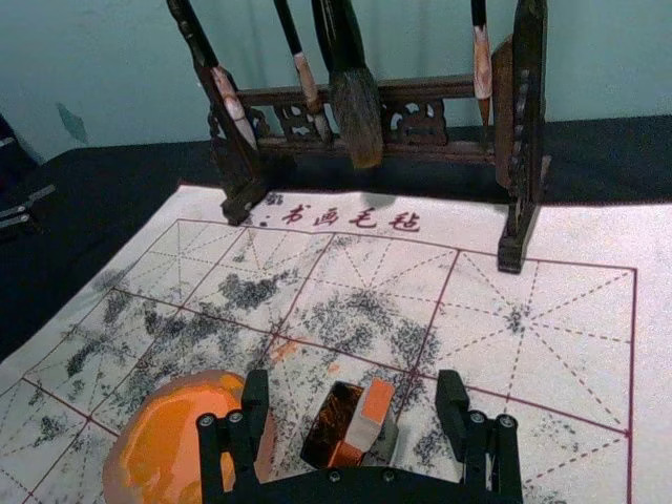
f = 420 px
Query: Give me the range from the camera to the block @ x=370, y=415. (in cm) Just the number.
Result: 15.2
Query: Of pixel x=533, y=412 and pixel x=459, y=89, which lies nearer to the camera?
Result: pixel x=533, y=412
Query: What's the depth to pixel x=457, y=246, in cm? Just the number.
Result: 28.9
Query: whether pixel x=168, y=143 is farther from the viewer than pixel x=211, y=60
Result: yes
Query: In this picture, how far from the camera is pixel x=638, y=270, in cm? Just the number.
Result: 23.2
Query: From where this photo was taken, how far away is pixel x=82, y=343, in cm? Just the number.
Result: 34.3
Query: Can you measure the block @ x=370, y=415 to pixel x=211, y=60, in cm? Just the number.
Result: 28.4
